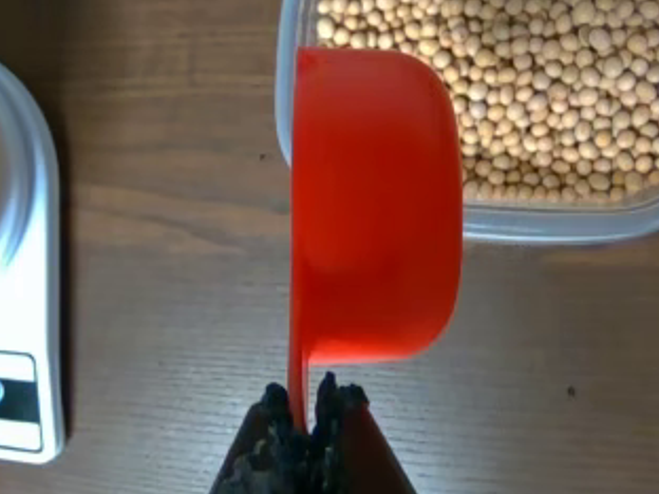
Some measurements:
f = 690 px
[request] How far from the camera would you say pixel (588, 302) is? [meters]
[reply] 0.312
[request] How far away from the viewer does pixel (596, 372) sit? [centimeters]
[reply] 31.4
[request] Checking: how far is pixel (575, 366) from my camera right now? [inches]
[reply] 12.4
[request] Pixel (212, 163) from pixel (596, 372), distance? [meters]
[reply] 0.203
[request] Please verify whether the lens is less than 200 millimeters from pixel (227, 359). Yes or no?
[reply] No.
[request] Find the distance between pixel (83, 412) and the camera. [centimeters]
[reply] 36.6
